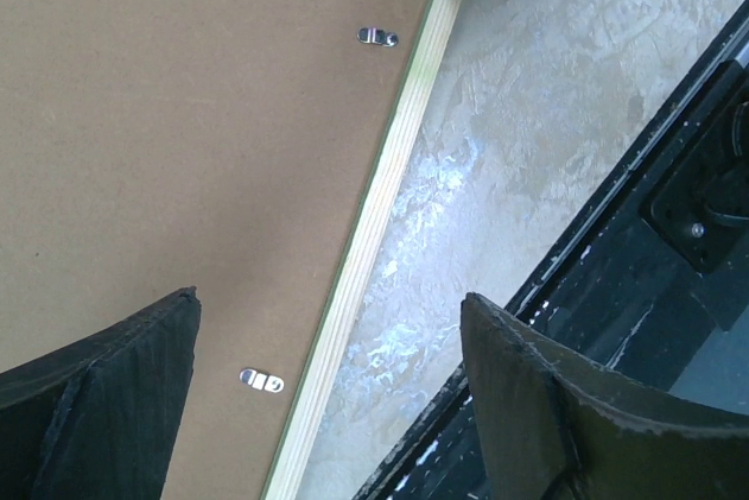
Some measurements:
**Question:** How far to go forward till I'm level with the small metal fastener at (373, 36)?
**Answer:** 17.5 centimeters in the pointing direction.

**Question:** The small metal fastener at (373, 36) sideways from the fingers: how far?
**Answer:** I'd say 1.7 centimeters to the right.

